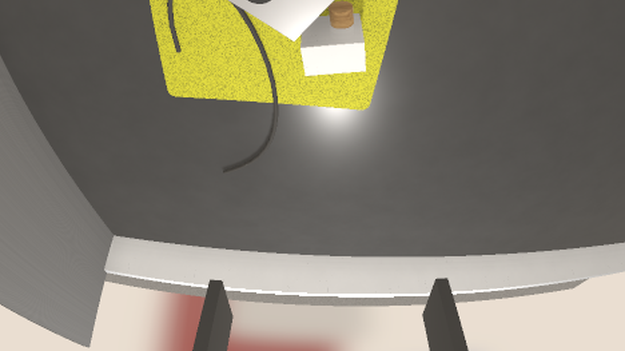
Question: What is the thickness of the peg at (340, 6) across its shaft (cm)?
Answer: About 2.6 centimetres

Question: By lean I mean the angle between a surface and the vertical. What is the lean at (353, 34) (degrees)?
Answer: About 1°

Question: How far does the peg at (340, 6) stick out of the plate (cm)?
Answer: About 2.0 centimetres

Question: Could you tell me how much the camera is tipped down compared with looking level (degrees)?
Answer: About 35°

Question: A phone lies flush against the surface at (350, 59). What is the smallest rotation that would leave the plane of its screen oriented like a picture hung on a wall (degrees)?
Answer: About 90°

